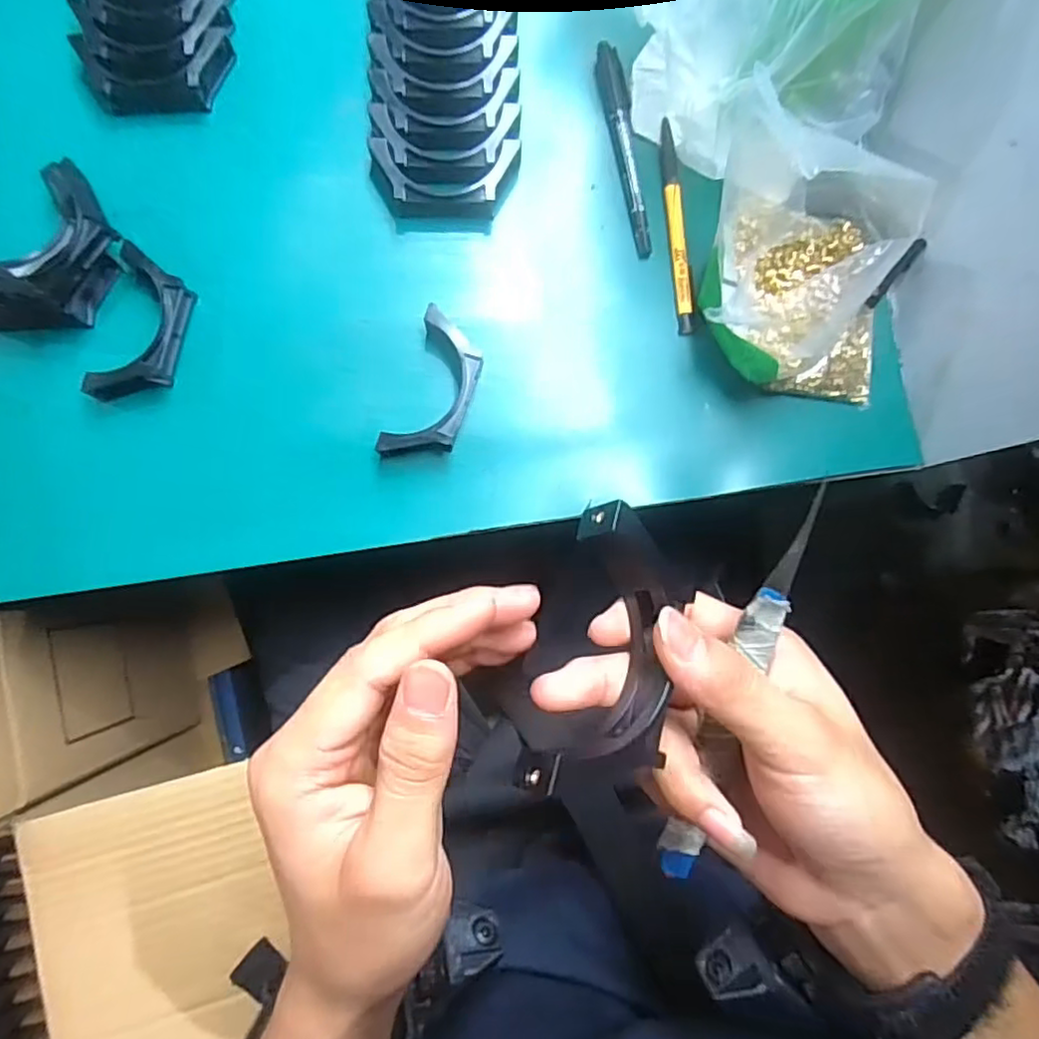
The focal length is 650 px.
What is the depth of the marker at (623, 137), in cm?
41.6
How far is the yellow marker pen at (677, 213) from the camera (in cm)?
41.4
